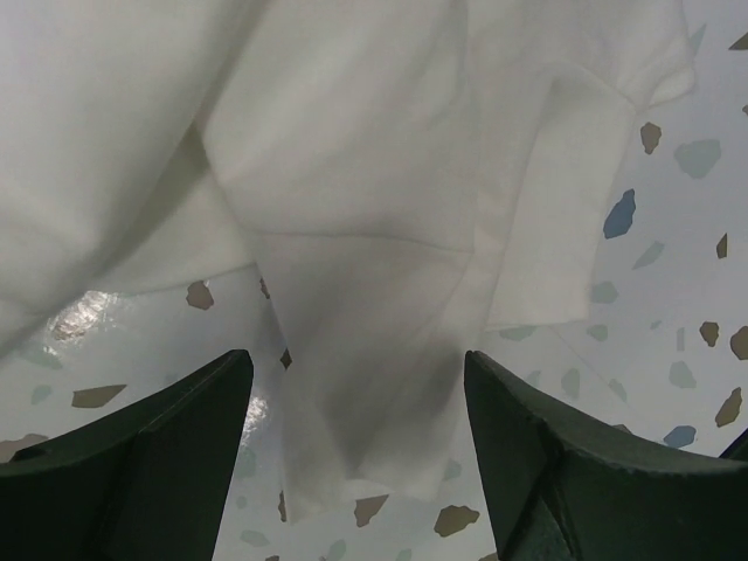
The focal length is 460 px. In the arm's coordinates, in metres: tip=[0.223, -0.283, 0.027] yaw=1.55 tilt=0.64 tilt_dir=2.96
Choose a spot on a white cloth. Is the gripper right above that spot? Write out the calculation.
White cloth: pixel (409, 158)
Going straight down, the gripper lands at: (355, 357)
Offset right in the picture ≈ 0.015 m
Offset up in the picture ≈ 0.062 m
Picture right, in the arm's axes = (cos(yaw), sin(yaw)) = (cos(1.55), sin(1.55)) = (0.021, 1.000)
Picture up, in the arm's axes = (-sin(yaw), cos(yaw)) = (-1.000, 0.021)
Move = offset right × picture right + offset up × picture up = 0.015 × (0.021, 1.000) + 0.062 × (-1.000, 0.021) = (-0.062, 0.016) m
Target = tip + move = (0.223, -0.283) + (-0.062, 0.016) = (0.161, -0.267) m
Distance to move = √((-0.062)² + 0.016²) = 0.064 m
Lined up (within 0.02 m)? 0.064 ≥ 0.02, so no
